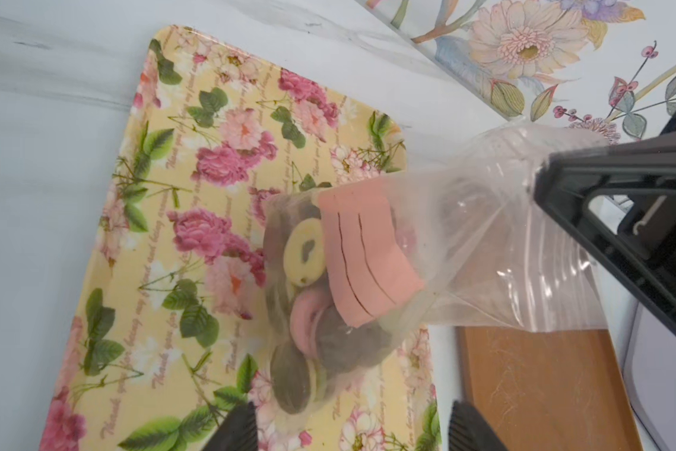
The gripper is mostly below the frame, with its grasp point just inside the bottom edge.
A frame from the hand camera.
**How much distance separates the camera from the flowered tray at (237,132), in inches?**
11.0 in.

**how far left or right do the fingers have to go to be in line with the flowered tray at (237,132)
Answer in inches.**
Left: 3.3 in.

